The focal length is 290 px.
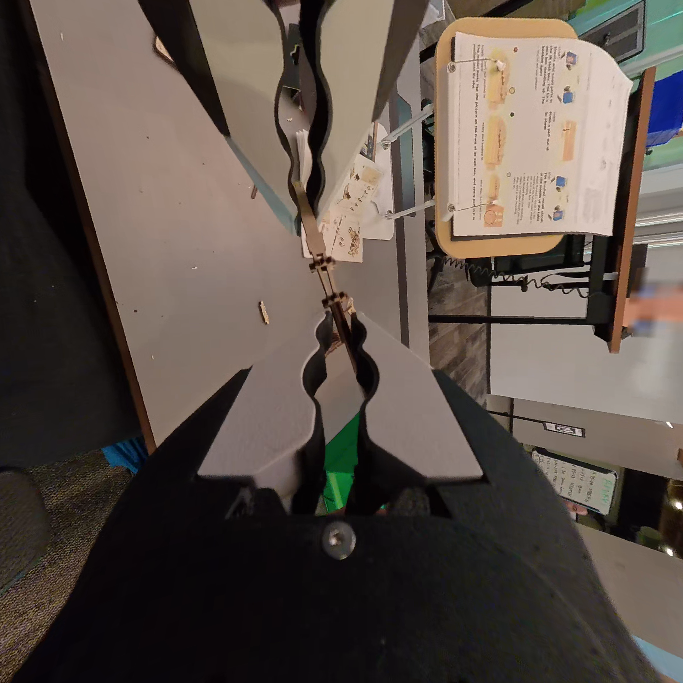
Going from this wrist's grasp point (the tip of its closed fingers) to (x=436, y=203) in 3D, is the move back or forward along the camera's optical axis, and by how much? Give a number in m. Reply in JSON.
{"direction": "forward", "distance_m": 0.323}

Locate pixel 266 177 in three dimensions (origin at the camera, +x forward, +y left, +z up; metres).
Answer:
(0.126, 0.033, 0.072)

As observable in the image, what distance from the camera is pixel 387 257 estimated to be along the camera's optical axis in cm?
65.6

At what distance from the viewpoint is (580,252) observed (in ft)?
6.53

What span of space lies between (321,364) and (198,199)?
30.9 cm

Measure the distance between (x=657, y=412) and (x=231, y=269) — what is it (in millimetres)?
5399

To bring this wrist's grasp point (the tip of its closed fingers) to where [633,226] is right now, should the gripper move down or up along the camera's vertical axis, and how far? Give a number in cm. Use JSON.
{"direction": "up", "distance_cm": 50.1}

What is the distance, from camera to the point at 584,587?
4.7 cm

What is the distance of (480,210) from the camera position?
47.7 cm

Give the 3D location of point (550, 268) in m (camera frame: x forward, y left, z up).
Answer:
(2.093, -1.527, 0.537)

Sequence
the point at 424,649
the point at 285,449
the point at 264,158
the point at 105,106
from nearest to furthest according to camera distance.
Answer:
1. the point at 424,649
2. the point at 285,449
3. the point at 264,158
4. the point at 105,106

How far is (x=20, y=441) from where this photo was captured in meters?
0.24

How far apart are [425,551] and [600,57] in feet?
2.52

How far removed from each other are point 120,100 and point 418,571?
15.56 inches

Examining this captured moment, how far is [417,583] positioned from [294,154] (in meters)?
0.50

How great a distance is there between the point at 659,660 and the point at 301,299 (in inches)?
301.99

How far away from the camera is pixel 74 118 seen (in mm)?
237

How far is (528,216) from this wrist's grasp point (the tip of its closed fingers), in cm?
50.3

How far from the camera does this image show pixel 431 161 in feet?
7.06

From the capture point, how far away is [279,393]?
8.4 cm

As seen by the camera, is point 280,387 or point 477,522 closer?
point 477,522

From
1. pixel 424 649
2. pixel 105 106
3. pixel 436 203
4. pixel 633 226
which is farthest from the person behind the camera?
pixel 633 226

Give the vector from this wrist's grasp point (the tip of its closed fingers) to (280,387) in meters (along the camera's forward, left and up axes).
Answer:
(-0.066, 0.019, -0.029)

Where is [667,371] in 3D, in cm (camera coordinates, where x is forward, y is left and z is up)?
(346.3, -394.0, -35.9)

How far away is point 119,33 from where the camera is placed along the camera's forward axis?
0.841 ft

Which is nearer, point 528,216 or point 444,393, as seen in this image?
point 444,393

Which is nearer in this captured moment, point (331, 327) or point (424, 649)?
point (424, 649)
